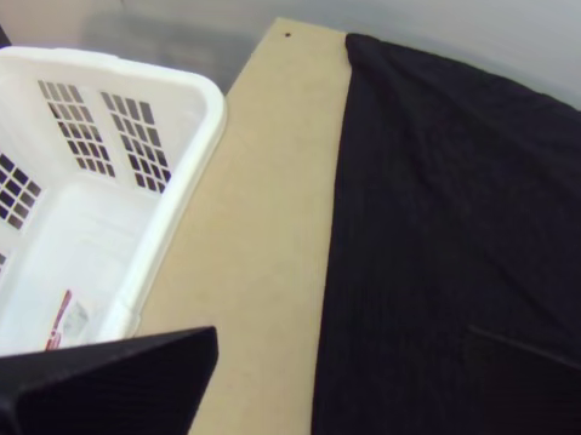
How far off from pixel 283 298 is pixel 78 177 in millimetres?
489

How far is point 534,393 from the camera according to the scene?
0.067 meters

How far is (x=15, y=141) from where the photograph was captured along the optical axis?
0.524 m

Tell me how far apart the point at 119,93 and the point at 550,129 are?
47.3cm

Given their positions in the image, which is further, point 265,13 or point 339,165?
point 265,13

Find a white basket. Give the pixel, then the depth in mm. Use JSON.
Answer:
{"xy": [87, 227], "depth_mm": 609}

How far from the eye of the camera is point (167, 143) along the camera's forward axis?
47.7 cm

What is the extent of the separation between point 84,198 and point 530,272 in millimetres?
633

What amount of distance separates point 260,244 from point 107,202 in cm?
39.8

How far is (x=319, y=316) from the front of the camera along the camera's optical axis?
306mm

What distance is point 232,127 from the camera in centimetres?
38.2

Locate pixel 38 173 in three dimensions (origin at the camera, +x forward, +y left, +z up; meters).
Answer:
(0.590, 0.412, 0.073)

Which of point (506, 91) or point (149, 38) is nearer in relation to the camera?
point (506, 91)

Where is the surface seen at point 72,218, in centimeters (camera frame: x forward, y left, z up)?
(61.6, 35.7, 0.1)

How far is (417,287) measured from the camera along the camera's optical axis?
1.021ft

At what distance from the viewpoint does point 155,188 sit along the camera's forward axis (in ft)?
1.942

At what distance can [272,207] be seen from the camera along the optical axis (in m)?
0.346

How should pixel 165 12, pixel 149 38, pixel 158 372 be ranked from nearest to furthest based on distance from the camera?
pixel 158 372
pixel 165 12
pixel 149 38
